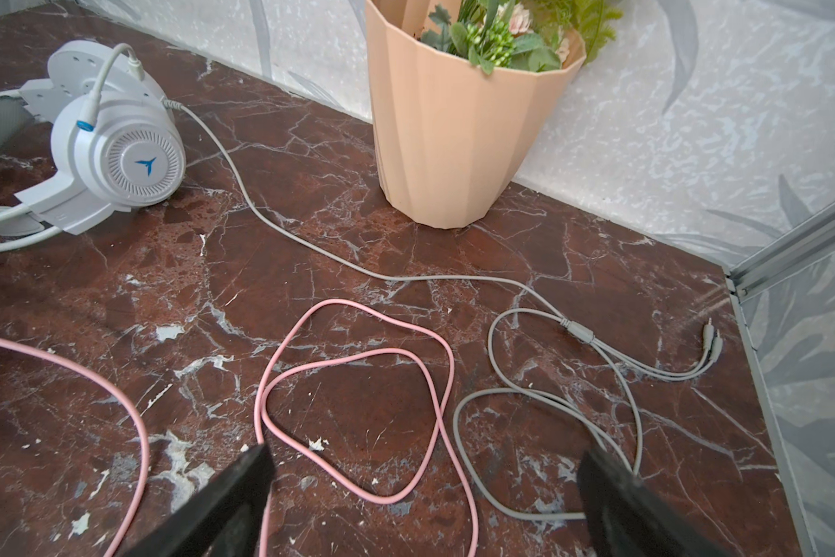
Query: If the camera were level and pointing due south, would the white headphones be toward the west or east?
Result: east
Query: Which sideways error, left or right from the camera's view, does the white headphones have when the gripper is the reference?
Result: left
